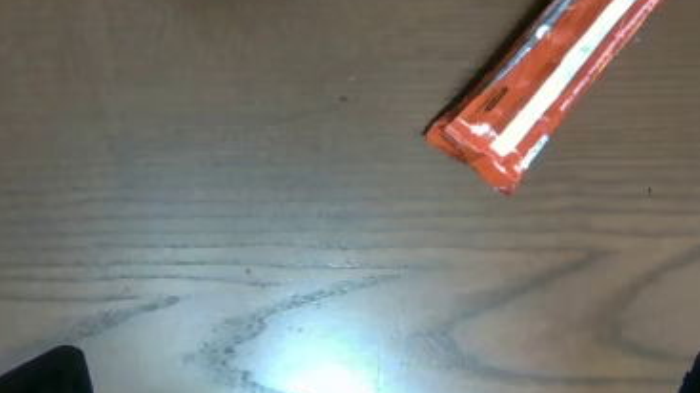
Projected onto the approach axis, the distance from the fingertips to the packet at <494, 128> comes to 20.3 cm.
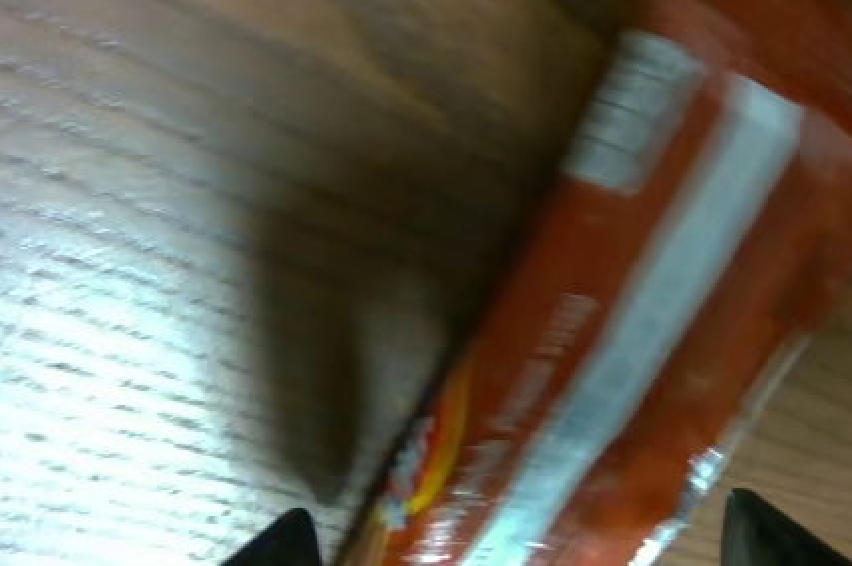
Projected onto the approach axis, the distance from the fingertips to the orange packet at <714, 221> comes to 2.5 cm.
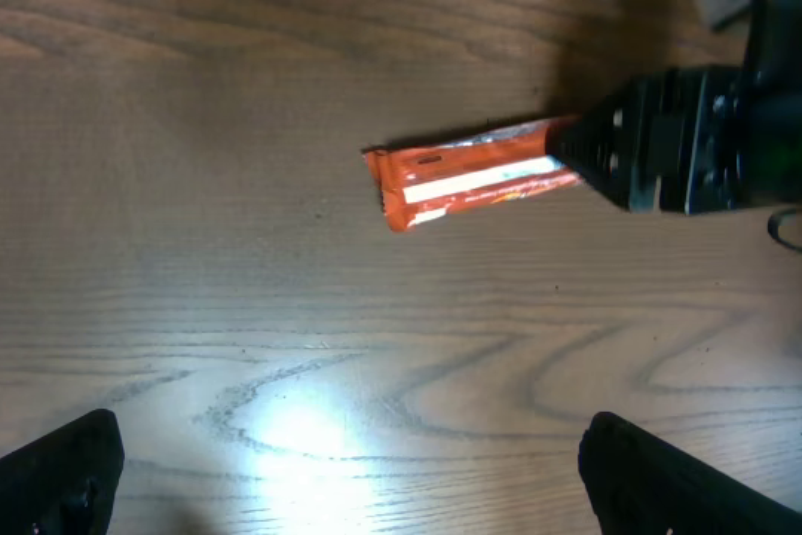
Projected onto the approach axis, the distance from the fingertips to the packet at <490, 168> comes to 22.6 cm.
